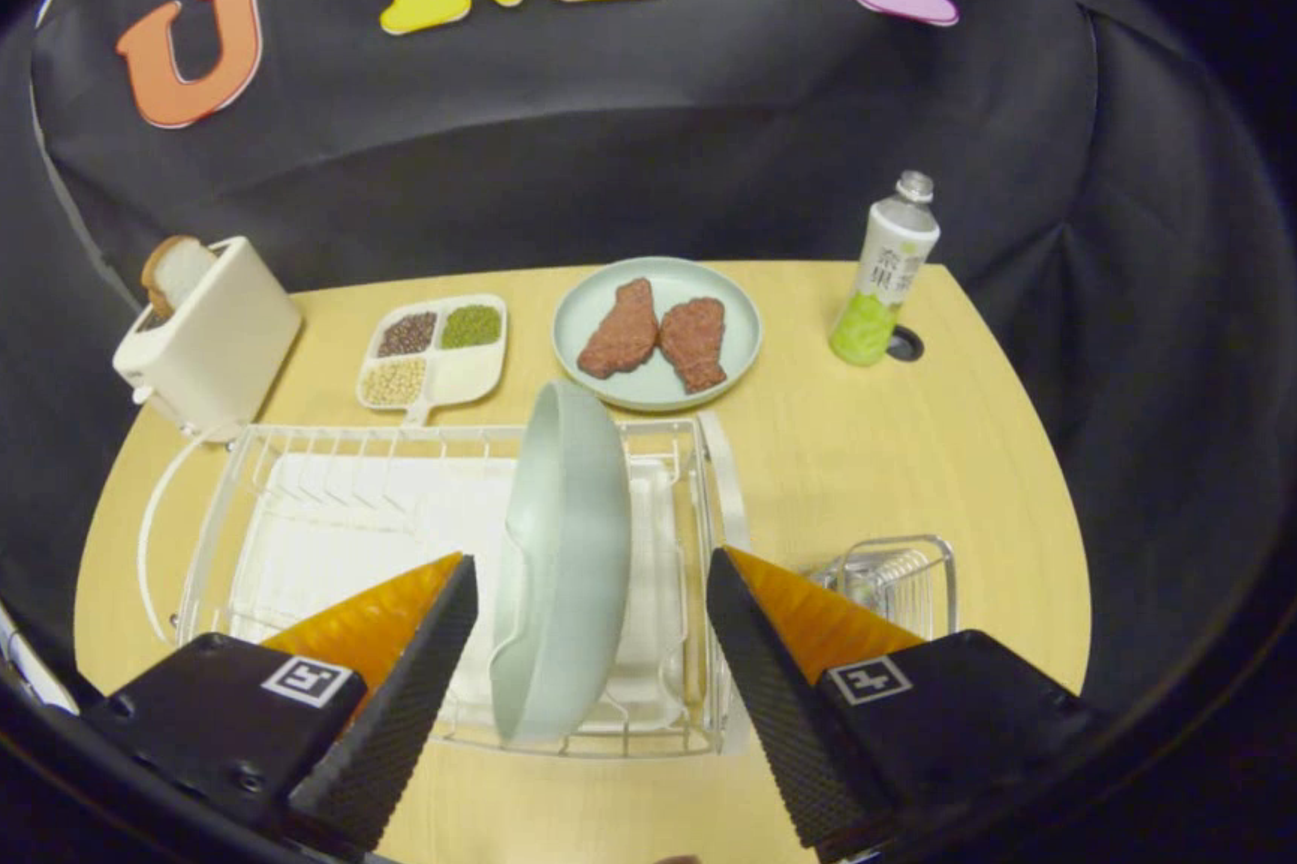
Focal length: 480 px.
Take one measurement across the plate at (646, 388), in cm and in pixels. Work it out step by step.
Real span ≈ 21.7 cm
Edges: (556, 351), (760, 317)
Span in the image = √((760 − 556)² + (351 − 317)²) = 207 px
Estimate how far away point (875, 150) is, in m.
0.51
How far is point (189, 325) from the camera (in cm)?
34.8
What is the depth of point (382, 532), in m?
0.35
